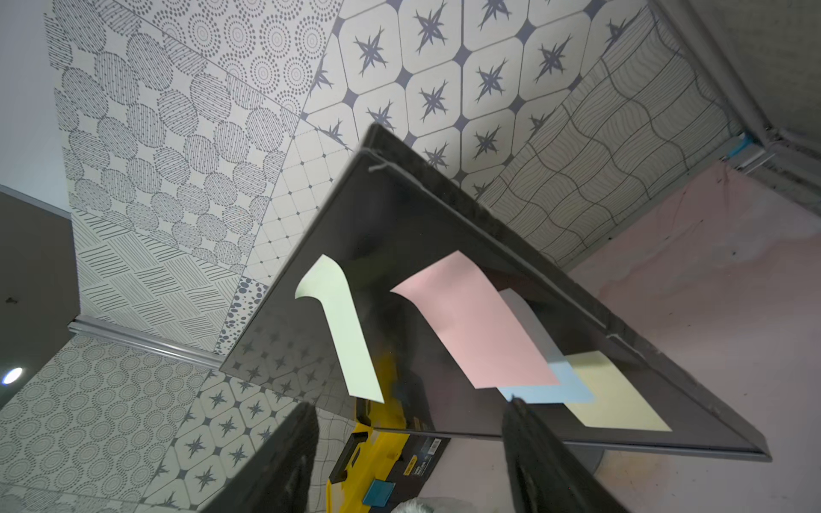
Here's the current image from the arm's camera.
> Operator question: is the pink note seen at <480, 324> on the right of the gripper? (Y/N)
Y
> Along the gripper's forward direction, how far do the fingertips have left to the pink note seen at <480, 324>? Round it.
0.05 m
